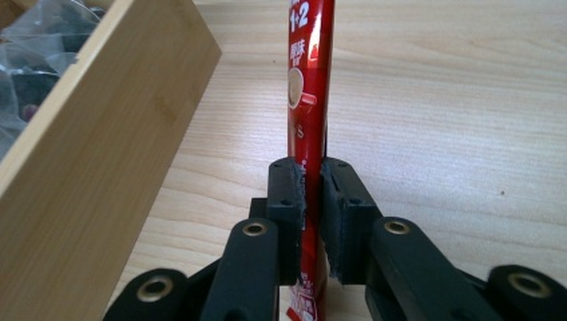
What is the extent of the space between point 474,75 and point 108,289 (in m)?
0.23

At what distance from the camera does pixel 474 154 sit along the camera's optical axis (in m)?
0.14

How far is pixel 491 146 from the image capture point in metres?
0.14

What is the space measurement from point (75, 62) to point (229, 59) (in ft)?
0.35

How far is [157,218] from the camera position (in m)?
0.17

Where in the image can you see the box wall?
(100,149)

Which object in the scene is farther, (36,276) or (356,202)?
(36,276)

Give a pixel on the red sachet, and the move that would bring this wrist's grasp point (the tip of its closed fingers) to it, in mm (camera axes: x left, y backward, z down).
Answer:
[308,94], offset (1, 25, -26)

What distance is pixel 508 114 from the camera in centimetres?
14.8

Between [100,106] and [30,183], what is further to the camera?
[100,106]

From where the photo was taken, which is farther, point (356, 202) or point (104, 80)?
point (104, 80)

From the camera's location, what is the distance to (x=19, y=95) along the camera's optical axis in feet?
0.47

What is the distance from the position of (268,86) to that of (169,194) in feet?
0.31

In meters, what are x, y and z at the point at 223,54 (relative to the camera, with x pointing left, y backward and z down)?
(0.045, -0.223, -0.082)

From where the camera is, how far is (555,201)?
0.13 m

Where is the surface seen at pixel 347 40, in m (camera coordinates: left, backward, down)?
(-0.043, -0.197, -0.081)

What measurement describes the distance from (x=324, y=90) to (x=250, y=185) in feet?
0.31

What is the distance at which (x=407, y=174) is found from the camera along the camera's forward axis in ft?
0.48

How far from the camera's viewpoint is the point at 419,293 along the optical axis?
5.0 centimetres
